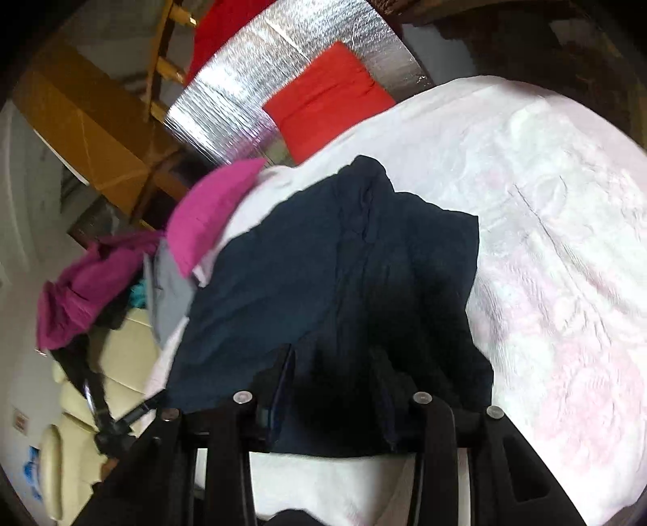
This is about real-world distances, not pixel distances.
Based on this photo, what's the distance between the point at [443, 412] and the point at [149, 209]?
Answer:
131.6 cm
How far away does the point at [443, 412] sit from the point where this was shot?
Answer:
6.6 cm
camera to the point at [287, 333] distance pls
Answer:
21.8 cm
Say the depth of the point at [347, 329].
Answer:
18.2 cm
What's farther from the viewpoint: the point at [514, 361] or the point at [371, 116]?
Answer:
The point at [371, 116]
